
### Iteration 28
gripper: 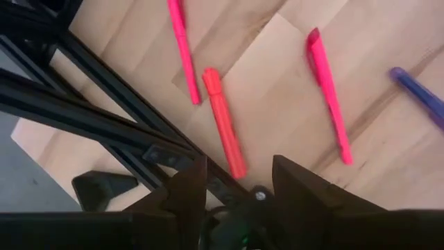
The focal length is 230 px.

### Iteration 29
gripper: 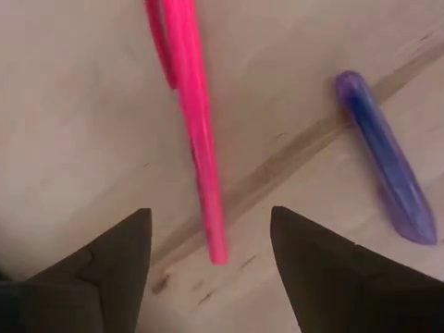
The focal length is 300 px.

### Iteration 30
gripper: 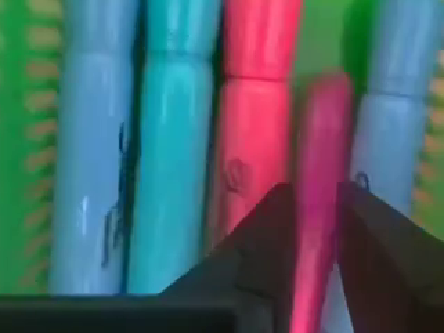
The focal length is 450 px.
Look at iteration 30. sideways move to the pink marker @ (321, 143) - right: 0.1 cm
